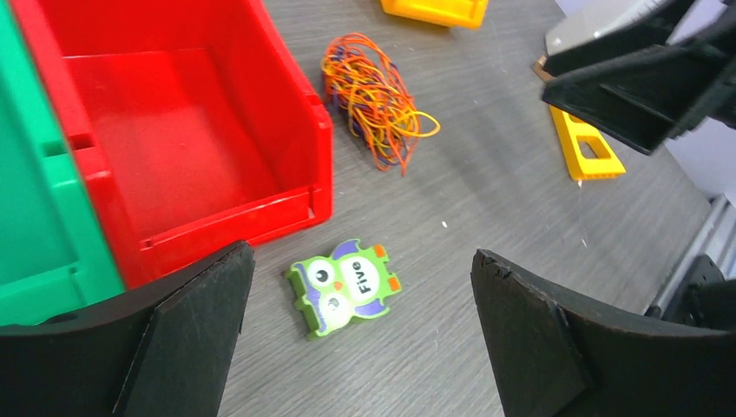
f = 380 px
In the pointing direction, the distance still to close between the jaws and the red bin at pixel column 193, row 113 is 0.139 m.
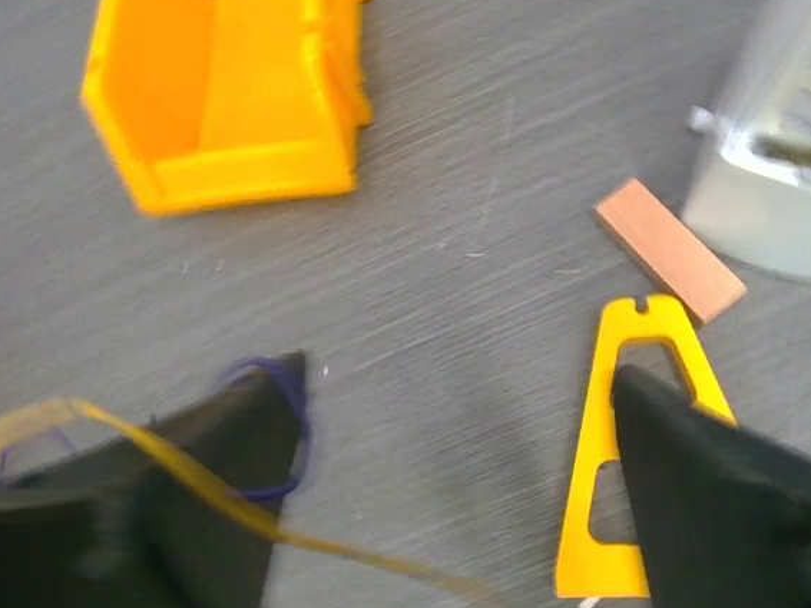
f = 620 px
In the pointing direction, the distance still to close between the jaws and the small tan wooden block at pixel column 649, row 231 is 0.130 m.
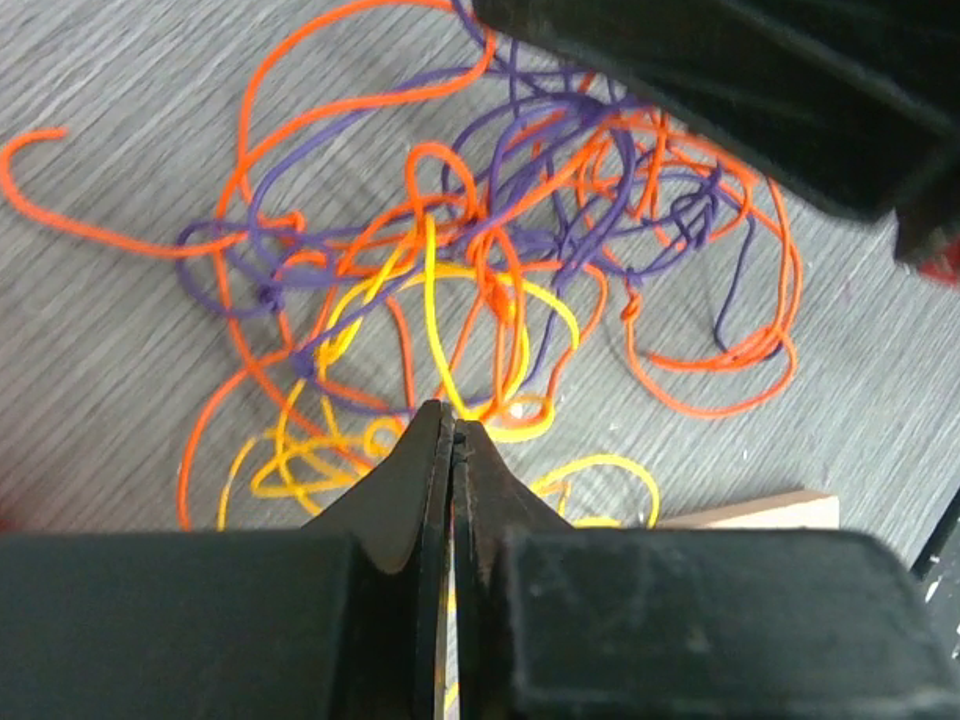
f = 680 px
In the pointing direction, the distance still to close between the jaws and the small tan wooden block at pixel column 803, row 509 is 0.028 m.
